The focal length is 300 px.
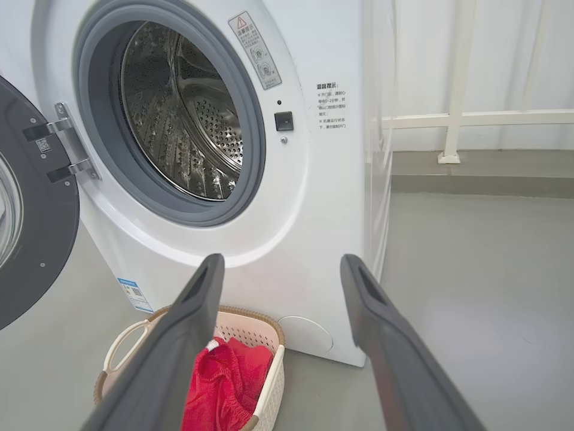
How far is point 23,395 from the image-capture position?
577mm

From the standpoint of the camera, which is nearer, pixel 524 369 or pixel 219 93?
pixel 524 369

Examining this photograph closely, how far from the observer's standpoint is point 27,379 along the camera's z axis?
2.031 feet

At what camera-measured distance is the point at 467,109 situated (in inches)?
43.57

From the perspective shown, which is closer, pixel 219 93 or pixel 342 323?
pixel 342 323

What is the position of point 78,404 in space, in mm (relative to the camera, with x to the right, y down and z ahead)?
(-435, 392, 548)

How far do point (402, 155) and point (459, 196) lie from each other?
303 mm

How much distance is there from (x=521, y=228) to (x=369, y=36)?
851mm

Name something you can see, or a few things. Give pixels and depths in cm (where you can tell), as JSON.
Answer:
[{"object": "white railing", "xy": [459, 117], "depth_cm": 110.3}, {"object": "basket", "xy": [120, 352]}]

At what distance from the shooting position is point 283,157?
0.391 meters

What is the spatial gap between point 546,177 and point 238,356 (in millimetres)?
1097

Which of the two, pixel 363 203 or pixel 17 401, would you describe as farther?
pixel 17 401

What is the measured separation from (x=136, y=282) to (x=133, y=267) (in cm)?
5.1

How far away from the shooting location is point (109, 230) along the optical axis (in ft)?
1.938

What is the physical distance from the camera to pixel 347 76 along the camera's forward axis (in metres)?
0.304

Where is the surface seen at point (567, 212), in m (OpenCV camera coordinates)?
(0.853, -0.008, 0.906)

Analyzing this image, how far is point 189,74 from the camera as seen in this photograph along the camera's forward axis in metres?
0.782

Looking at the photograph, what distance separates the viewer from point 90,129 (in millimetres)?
489
